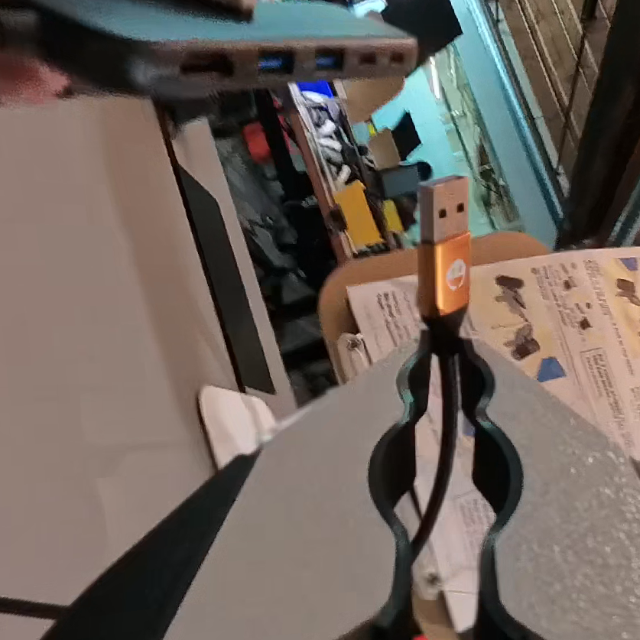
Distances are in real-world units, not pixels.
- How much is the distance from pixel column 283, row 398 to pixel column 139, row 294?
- ~276 mm
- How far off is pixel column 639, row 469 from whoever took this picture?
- ~82 mm
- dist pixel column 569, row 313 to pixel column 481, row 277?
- ~92 mm
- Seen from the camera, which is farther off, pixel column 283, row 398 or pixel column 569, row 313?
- pixel column 283, row 398
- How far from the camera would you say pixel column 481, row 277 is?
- ~538 mm
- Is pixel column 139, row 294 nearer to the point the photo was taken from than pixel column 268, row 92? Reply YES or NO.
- YES
